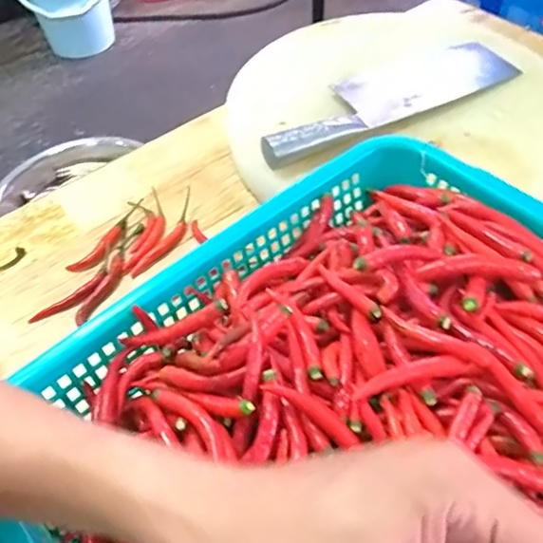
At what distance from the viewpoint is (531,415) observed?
29.5cm

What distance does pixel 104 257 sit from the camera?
0.526 meters

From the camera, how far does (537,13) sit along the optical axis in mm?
1374

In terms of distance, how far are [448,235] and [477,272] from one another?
1.48 inches

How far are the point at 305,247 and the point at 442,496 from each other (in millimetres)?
255

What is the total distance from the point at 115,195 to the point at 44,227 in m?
0.078

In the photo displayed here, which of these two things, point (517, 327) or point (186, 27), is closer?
point (517, 327)

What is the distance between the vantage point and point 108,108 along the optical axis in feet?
6.756

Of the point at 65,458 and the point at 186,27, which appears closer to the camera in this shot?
the point at 65,458

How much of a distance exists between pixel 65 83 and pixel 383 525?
2159 mm

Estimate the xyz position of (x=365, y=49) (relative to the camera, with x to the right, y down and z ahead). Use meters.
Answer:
(0.120, -0.281, 0.702)

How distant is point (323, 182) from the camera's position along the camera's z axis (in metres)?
0.428

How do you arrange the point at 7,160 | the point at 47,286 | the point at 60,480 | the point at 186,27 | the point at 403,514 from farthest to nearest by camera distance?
the point at 186,27 > the point at 7,160 > the point at 47,286 > the point at 60,480 > the point at 403,514

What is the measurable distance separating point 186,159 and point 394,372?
1.313 feet

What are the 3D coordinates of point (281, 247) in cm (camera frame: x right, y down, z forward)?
(0.8, -1.9, 42.9)

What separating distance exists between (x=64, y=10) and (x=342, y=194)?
1901mm

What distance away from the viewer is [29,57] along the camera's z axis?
85.21 inches

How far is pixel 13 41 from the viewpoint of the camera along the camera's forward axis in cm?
224.3

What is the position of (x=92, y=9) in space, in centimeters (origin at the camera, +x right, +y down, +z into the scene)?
(-64.8, -94.7, 200.4)

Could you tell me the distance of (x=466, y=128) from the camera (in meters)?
0.568

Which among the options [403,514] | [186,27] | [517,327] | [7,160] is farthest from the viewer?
[186,27]

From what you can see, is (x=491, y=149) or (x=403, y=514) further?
(x=491, y=149)

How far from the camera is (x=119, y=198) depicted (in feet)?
1.887
